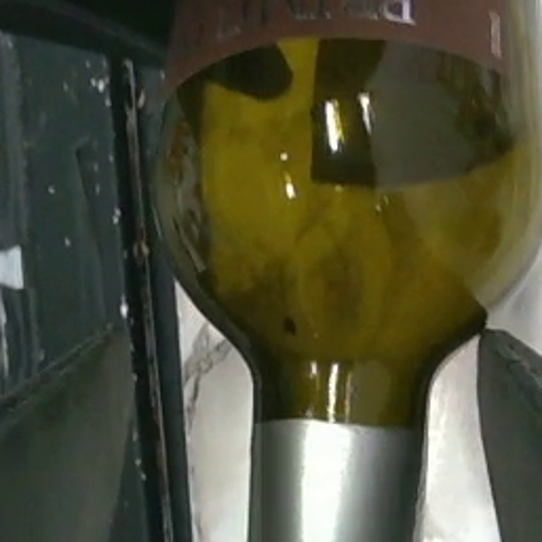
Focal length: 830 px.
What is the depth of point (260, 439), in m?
0.12
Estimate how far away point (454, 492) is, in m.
0.27
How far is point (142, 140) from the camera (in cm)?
32.0
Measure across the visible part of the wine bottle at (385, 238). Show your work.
Actual size: about 6.2 cm
Endpoints: (163, 238), (538, 238)
Size in pixels = 538 - 163 = 375 px
